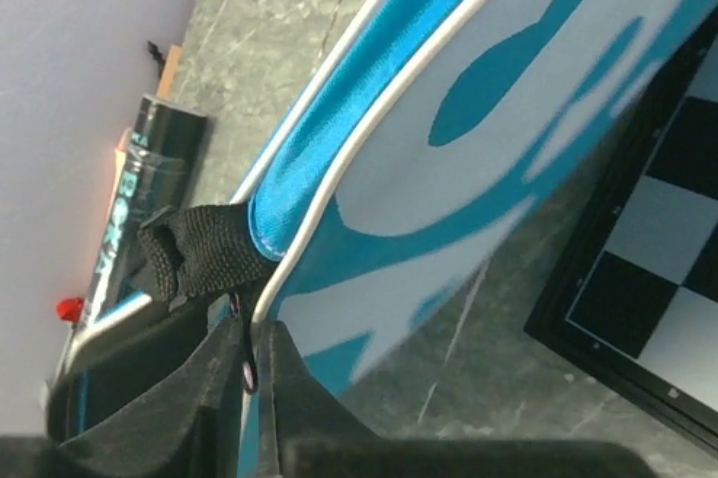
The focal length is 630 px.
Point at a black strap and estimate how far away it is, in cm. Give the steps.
Location: (207, 262)
Endpoints: (197, 207), (208, 295)
Apparent span = √((208 - 197)² + (295 - 207)²) = 89 px
True span ≈ 2.3 cm
Depth = focal length × true span / apparent span = 630 × 2.3 / 89 = 16.3 cm
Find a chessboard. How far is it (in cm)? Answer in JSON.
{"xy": [711, 301], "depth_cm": 24.0}
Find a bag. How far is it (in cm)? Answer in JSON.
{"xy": [528, 15], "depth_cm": 13.9}
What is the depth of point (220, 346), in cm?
12.0
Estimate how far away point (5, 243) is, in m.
0.763
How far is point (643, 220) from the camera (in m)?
0.265
